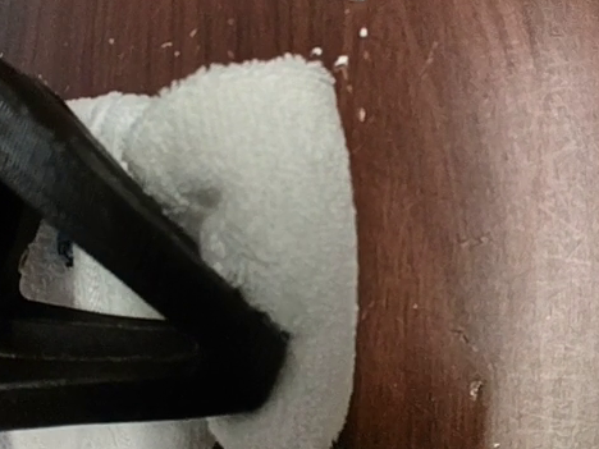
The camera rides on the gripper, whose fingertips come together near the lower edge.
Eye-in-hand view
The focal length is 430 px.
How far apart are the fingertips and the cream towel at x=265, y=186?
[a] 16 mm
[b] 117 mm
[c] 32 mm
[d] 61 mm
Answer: d
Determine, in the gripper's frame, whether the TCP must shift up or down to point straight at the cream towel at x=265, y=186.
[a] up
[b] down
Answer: a
